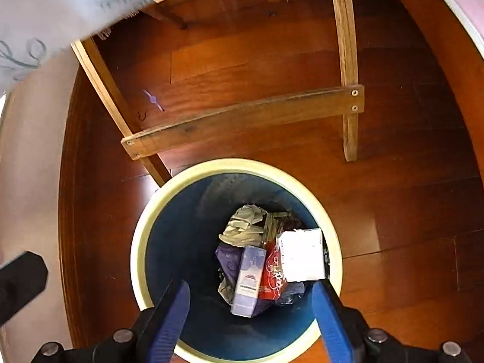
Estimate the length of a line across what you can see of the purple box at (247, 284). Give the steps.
True size ≈ 10.6 cm
Opposite edges: (241, 315), (256, 246)
Size in pixels = √((256 − 241)² + (315 − 246)²) = 71 px
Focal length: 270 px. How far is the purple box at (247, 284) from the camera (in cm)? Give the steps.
Depth = focal length × true size ÷ size in pixels = 270 × 10.6 ÷ 71 = 40.3 cm
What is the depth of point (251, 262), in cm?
38.4
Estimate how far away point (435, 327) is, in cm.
43.4
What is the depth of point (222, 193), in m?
0.34
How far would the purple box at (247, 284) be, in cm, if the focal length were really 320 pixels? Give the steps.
Depth = focal length × true size ÷ size in pixels = 320 × 10.6 ÷ 71 = 47.8 cm
